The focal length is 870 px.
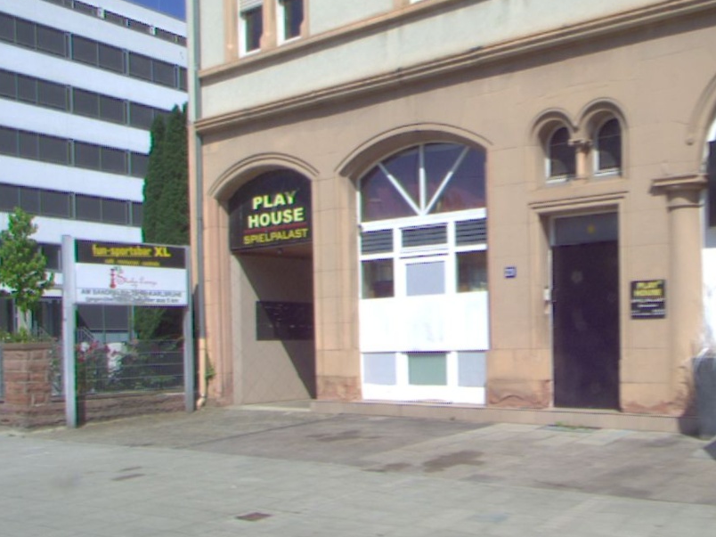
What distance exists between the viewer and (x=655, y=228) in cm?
1027

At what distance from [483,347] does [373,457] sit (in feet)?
9.86

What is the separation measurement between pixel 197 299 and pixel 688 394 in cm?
974

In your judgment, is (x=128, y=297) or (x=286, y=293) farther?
(x=286, y=293)

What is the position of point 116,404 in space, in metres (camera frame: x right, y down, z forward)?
(-4.10, 2.30, 15.87)

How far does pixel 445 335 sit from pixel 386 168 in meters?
2.79

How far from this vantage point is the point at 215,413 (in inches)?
593

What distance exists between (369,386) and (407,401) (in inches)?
32.7

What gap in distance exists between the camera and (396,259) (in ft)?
44.5

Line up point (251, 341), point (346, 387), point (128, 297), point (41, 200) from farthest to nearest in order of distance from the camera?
point (41, 200) → point (251, 341) → point (128, 297) → point (346, 387)

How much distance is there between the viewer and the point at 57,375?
52.2 ft

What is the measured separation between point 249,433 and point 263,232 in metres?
4.65

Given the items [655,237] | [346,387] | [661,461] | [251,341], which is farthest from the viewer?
[251,341]

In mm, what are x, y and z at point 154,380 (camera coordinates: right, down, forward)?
(-3711, 2039, 17030)

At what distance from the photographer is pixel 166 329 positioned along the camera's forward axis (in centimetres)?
1631

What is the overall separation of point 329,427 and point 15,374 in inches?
225

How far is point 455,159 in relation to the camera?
1237 cm

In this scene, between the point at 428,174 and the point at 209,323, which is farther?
the point at 209,323

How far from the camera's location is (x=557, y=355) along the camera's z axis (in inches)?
443

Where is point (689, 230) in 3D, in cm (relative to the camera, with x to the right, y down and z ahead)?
(388, -46, 989)

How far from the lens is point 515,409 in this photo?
37.5 ft

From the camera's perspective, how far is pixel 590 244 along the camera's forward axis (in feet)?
35.3
